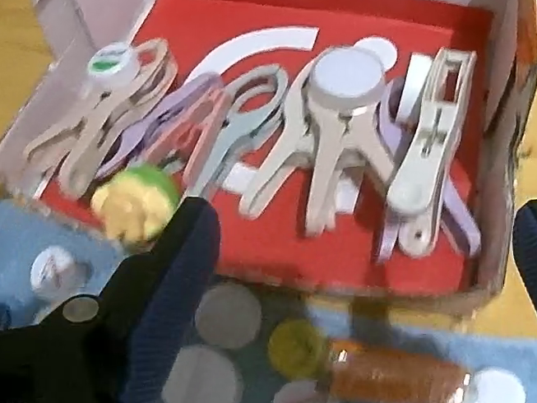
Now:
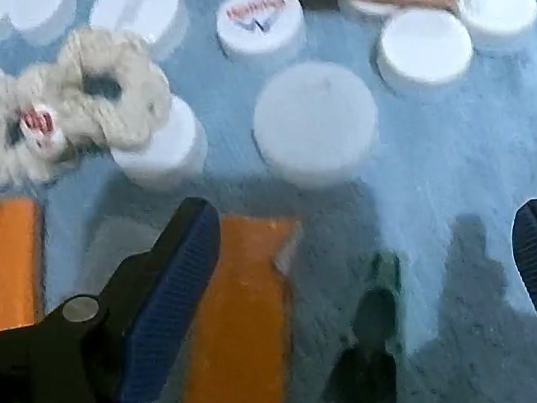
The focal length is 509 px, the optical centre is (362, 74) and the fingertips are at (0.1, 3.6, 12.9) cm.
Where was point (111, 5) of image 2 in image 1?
[179, 375]
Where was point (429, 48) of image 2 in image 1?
out of view
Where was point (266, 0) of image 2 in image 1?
[312, 397]
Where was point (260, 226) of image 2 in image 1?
out of view
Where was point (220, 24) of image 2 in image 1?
out of view
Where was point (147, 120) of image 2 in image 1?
out of view
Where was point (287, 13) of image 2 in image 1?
out of view
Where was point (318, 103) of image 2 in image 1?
out of view
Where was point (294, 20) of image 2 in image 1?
out of view
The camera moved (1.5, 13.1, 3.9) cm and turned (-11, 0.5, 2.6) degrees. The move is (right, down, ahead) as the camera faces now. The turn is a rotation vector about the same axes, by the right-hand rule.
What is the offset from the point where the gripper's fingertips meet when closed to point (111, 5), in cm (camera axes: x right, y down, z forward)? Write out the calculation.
Same point in image 1: (179, 375)
Lens distortion: too large to triangulate
Depth by eye ≈ 18.0 cm
Right of the camera ≈ -9.8 cm
Down from the camera ≈ -2.7 cm
Offset = (right, down, depth) - fingertips = (-9.8, -2.7, 18.0) - (0.1, 3.6, 12.9) = (-9.9, -6.3, 5.1) cm
Would closing now pinch that exact spot? no
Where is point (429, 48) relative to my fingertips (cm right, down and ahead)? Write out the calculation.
Same point in image 1: out of view, so can't triangulate
Depth by eye ≈ 16.6 cm
Right of the camera = (x - centre x) × depth / focal length = (429 - 362) × 16.6 / 509 = 2.2 cm
Down from the camera = (y - centre y) × depth / focal length = (48 - 74) × 16.6 / 509 = -0.8 cm
Offset = (right, down, depth) - fingertips = (2.2, -0.8, 16.6) - (0.1, 3.6, 12.9) = (2.1, -4.4, 3.7) cm
Would closing now pinch that exact spot? no
